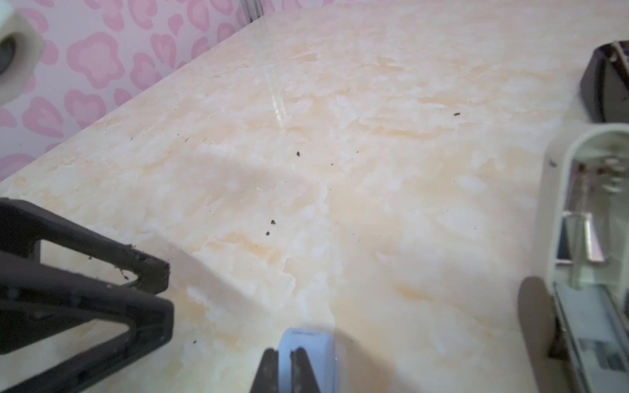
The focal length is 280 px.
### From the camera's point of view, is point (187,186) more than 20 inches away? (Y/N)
N

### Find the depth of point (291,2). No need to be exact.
25 inches

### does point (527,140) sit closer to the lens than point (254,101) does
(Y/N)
Y

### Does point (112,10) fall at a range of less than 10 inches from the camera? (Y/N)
N

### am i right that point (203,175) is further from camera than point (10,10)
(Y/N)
Y

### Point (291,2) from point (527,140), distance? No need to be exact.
24 inches

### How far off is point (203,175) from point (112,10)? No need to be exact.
17 inches

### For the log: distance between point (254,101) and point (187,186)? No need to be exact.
6 inches

